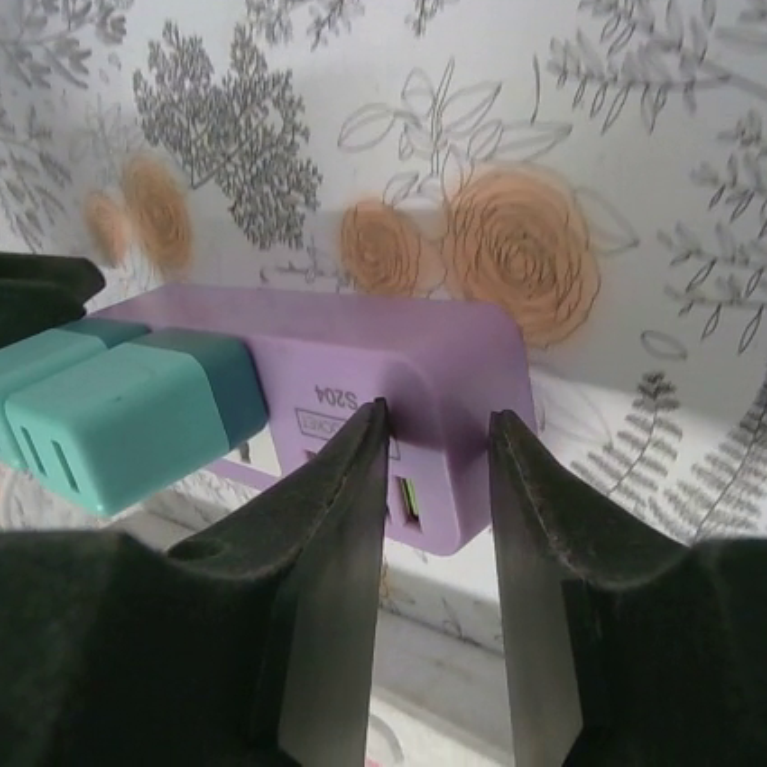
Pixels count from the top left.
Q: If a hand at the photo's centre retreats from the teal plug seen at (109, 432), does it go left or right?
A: right
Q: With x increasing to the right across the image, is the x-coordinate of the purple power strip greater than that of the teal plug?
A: yes
